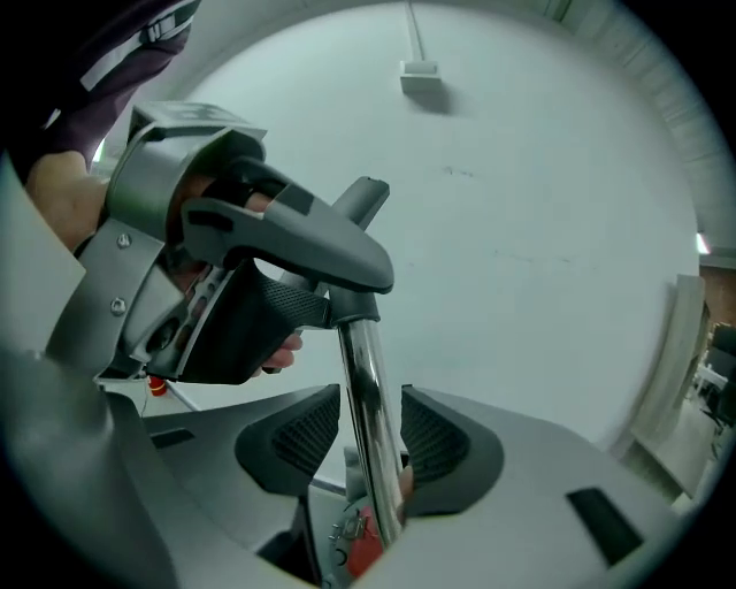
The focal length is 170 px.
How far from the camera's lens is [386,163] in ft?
0.96

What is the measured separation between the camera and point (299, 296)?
0.12 m

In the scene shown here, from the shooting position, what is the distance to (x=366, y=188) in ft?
0.63

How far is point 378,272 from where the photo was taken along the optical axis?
105 mm

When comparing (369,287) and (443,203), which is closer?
(369,287)

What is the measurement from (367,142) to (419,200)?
0.562ft

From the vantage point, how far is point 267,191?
0.286 ft

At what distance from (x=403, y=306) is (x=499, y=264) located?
203 millimetres

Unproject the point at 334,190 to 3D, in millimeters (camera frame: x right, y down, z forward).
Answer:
(-69, -215, 319)

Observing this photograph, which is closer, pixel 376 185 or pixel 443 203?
pixel 376 185

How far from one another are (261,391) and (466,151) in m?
0.75

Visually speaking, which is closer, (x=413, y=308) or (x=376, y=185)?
(x=376, y=185)

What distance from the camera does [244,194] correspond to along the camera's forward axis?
8.2cm

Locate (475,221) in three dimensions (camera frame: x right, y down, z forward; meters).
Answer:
(0.198, -0.137, 0.277)

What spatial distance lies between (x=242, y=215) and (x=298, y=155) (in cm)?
38.8

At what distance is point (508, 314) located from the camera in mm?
286

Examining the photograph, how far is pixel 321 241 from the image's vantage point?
88 millimetres

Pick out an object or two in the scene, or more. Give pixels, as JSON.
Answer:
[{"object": "chrome wand", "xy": [366, 391]}]
